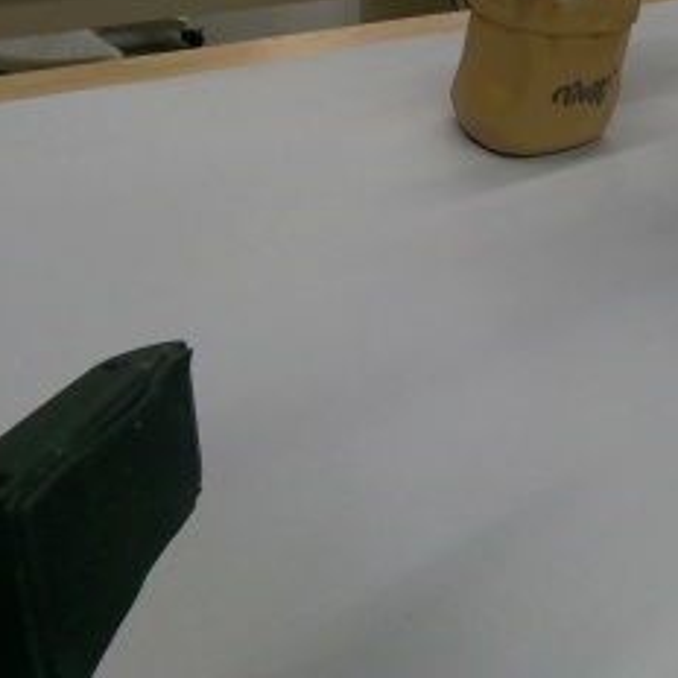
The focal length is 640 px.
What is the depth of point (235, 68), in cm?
38.1
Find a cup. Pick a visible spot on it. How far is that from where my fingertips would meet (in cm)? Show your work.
Where the fingertips would meet: pixel (478, 369), depth ~ 11.4 cm
Cup: pixel (550, 65), depth ~ 28.5 cm
Forward = object depth - fingertip depth = 28.5 - 11.4 = 17.1 cm
Right of the fingertips ~ 4.7 cm
Down from the fingertips ~ -12.6 cm
Distance = sqrt(forward**2 + right**2 + down**2) = sqrt(17.1**2 + 4.7**2 + (-12.6)**2) = 21.8 cm
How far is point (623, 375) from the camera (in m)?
0.21
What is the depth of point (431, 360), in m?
0.21
